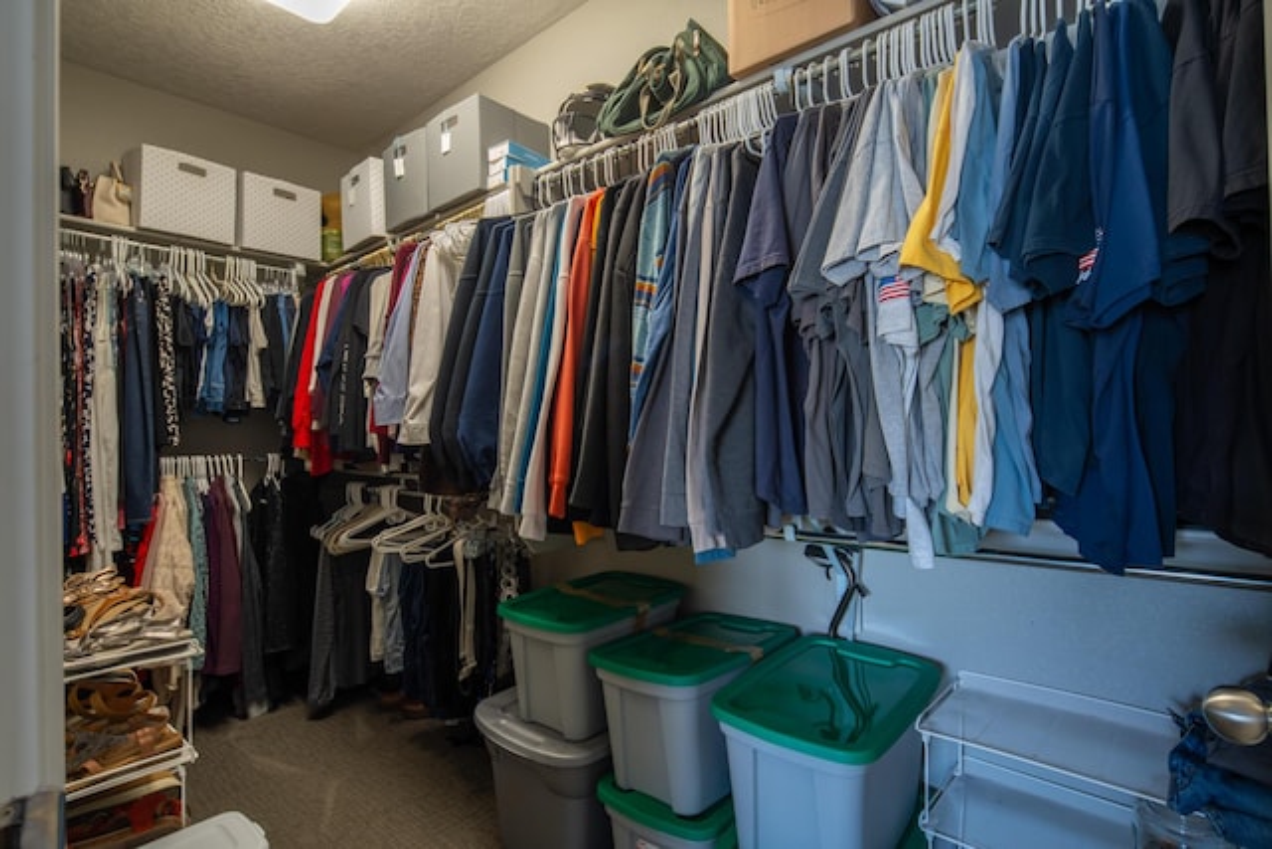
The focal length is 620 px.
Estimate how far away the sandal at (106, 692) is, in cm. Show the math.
Edge pixels: (65, 708), (156, 696)
Physical span ~ 23.4 cm
Span in pixels = sqrt((156 - 65)**2 + (708 - 696)**2) = 92 px
Depth = focal length * physical span / span in pixels = 620 * 23.4 / 92 = 157.7 cm
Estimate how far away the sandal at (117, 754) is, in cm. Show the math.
Edge pixels: (66, 758), (182, 738)
Physical span ~ 28.6 cm
Span in pixels = sqrt((182 - 66)**2 + (758 - 738)**2) = 118 px
Depth = focal length * physical span / span in pixels = 620 * 28.6 / 118 = 150.3 cm
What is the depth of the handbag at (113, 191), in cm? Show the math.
Edge pixels: (112, 163), (111, 225)
Physical span ~ 26.0 cm
Span in pixels = sqrt((112 - 111)**2 + (225 - 163)**2) = 62 px
Depth = focal length * physical span / span in pixels = 620 * 26.0 / 62 = 260.0 cm
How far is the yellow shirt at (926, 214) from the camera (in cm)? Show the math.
Edge pixels: (942, 73), (967, 310)
Physical span ~ 34.7 cm
Span in pixels = sqrt((967 - 942)**2 + (310 - 73)**2) = 238 px
Depth = focal length * physical span / span in pixels = 620 * 34.7 / 238 = 90.4 cm
